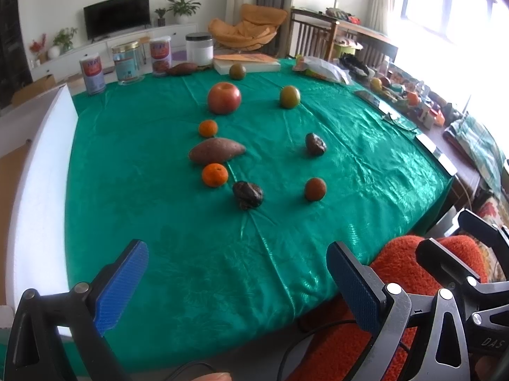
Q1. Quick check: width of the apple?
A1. Approximately 0.066 meters.

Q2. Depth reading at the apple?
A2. It's 0.386 meters away.

